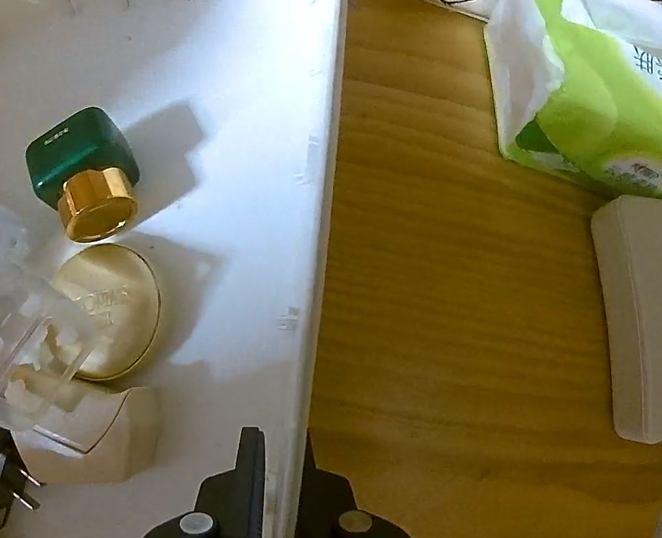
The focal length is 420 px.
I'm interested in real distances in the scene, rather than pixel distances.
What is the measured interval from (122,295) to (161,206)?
39mm

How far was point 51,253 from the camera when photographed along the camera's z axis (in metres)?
0.14

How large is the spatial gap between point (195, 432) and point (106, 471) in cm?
3.3

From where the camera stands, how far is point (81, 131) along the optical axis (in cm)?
13.1

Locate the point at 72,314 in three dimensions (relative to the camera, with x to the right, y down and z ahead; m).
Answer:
(-0.084, 0.013, 0.120)

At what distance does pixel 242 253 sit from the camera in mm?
148

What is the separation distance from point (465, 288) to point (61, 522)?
0.19 meters

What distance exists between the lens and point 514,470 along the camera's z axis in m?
0.17

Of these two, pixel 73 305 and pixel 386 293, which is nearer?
pixel 73 305

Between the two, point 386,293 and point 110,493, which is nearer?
point 110,493

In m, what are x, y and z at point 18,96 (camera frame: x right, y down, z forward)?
(-0.148, -0.094, 0.156)

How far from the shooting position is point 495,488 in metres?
0.16

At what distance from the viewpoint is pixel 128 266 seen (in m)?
0.13

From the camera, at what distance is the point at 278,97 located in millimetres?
168

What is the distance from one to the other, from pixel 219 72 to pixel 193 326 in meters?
0.11

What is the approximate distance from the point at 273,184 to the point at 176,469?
108mm

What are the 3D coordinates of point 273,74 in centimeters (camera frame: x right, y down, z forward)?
(-2.2, -8.7, 17.2)

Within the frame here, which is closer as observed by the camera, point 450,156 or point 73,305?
point 73,305

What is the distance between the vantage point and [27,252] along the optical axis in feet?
0.45

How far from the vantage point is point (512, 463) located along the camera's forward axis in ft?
0.55

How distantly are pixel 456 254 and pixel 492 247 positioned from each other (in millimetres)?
20
